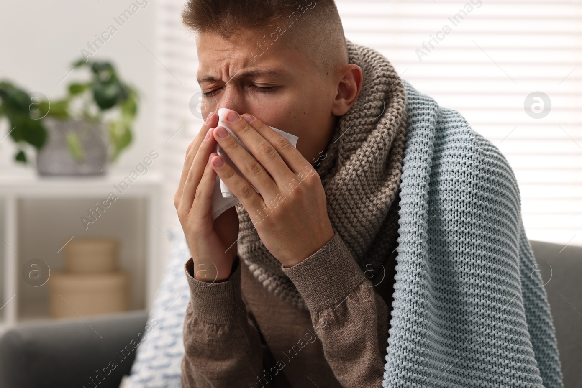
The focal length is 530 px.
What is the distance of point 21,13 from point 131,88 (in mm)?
630

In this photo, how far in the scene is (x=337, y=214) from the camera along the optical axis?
36.3 inches

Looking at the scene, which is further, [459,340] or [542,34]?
[542,34]

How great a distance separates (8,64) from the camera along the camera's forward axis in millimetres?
2195

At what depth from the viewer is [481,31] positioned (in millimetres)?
2102

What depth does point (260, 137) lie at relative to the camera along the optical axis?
852mm

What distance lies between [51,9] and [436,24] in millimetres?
1603

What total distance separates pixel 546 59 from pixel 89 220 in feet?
6.62

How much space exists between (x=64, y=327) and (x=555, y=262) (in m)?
1.22

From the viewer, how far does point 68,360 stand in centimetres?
131

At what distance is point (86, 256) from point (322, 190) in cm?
146

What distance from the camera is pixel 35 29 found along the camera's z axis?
2.20 meters

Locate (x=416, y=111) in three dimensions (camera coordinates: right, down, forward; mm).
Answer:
(237, -156, 995)

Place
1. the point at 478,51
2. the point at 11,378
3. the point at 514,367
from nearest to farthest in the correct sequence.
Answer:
the point at 514,367, the point at 11,378, the point at 478,51

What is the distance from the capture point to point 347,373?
0.88 m

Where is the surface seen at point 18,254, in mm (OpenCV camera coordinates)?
(-1094, 244, 2105)

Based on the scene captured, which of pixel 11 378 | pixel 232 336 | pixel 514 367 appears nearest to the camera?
pixel 514 367

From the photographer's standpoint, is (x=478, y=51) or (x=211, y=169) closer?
(x=211, y=169)

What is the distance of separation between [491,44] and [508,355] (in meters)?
1.60

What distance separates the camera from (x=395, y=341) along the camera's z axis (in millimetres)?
815

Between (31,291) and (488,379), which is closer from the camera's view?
(488,379)

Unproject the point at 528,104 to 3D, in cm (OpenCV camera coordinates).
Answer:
(94, -36, 209)

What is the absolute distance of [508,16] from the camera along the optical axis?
2.10 metres
